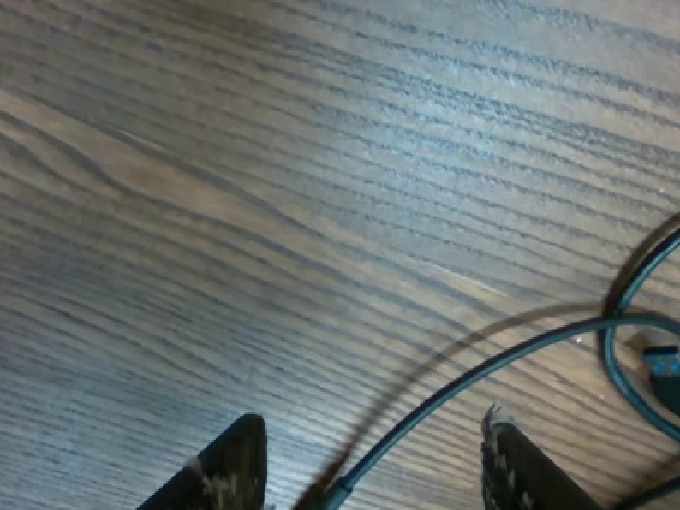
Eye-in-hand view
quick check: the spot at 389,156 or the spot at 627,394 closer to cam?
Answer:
The spot at 389,156.
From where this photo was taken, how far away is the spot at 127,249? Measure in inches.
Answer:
~7 inches.
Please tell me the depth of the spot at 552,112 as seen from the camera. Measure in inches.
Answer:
~7 inches.
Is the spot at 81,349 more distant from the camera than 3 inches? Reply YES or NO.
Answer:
YES.
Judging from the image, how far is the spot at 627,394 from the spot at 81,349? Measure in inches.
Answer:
~7 inches.
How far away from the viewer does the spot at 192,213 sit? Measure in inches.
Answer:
~7 inches.
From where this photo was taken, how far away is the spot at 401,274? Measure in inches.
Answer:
~7 inches.
